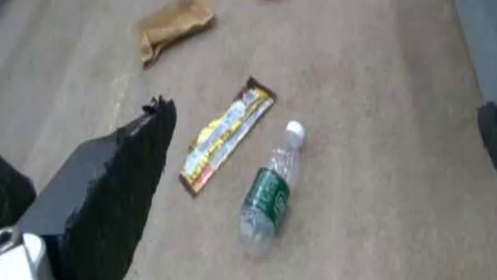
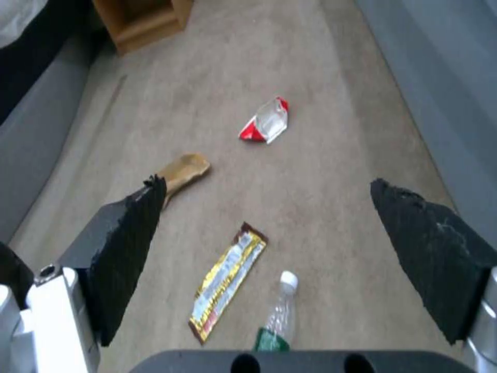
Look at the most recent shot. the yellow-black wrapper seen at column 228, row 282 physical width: 76 millimetres
